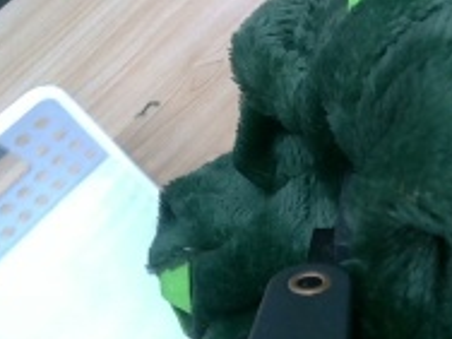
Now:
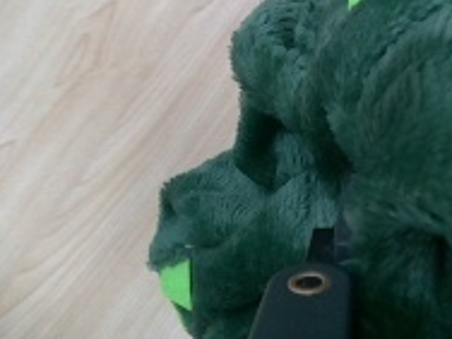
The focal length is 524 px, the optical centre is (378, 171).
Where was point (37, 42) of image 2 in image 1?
out of view
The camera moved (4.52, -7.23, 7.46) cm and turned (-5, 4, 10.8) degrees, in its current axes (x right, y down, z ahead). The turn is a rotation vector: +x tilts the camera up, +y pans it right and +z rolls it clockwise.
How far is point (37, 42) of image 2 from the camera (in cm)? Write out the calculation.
In image 1: out of view, so can't triangulate
Depth ≈ 30.5 cm
